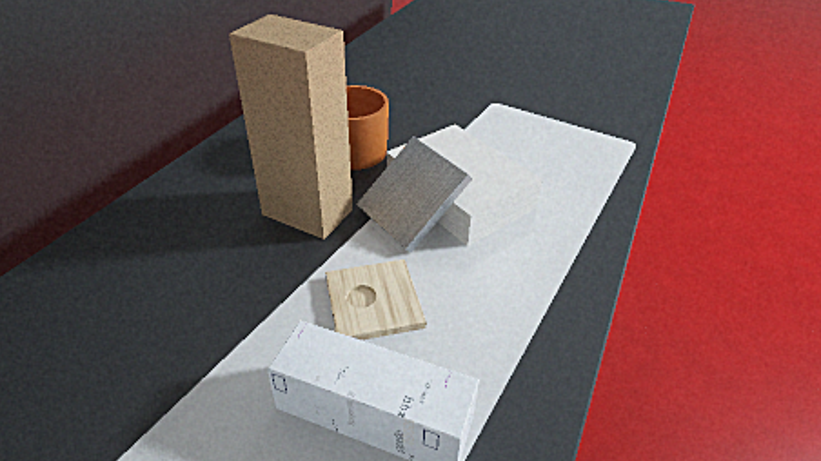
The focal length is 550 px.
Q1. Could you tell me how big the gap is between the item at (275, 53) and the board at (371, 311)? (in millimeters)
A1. 53 mm.

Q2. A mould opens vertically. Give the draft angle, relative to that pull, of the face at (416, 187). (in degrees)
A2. 53 deg.

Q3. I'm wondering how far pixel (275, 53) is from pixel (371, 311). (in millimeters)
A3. 232 mm.

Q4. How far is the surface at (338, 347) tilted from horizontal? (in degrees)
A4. 0 deg.

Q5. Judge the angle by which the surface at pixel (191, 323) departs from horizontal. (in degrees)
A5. 0 deg.

